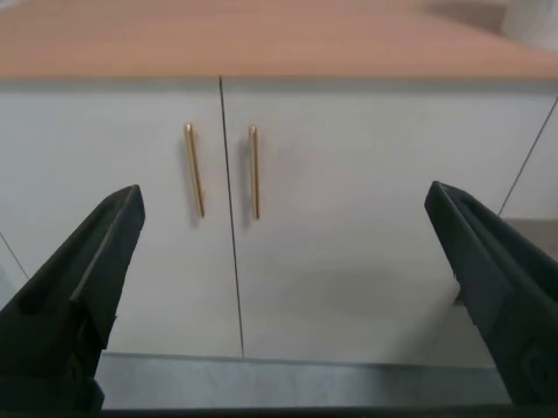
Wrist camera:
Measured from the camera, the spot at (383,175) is 526 mm away.
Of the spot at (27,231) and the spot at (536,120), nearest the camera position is the spot at (536,120).
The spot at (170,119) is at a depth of 458 mm.
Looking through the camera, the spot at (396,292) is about 694 mm away.
